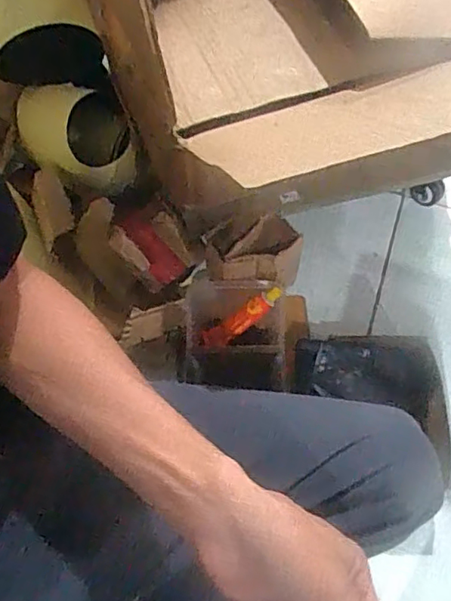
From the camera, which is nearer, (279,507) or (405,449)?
(279,507)

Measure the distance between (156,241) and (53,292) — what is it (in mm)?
317

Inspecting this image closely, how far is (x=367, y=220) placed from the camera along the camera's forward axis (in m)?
0.806

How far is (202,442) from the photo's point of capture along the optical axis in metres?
0.346

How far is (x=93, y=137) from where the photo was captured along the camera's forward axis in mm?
677

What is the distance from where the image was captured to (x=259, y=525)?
0.305 meters

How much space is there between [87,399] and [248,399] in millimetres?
157

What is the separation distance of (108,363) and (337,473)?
0.191 m

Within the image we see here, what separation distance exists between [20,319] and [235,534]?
20.4cm

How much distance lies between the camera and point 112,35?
26.60 inches

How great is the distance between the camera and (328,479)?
1.377ft

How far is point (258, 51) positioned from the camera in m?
0.667

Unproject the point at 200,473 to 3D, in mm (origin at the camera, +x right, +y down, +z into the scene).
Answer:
(-15, 102, 329)

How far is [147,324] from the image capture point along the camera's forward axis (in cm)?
64.9

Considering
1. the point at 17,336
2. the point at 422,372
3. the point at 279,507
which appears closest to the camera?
the point at 279,507

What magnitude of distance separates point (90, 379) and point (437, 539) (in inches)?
18.26

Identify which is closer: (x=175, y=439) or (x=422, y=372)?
(x=175, y=439)

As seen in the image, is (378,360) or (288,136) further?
(378,360)

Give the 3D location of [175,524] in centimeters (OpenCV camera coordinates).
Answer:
(-3.0, 13.3, 32.9)

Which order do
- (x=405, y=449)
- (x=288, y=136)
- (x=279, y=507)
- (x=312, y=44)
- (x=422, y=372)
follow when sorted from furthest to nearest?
(x=312, y=44) → (x=422, y=372) → (x=288, y=136) → (x=405, y=449) → (x=279, y=507)

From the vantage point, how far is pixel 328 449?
0.425 m

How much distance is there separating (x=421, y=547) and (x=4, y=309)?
509mm

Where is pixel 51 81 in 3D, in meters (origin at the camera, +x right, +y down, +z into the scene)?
(-0.227, -0.286, 0.752)
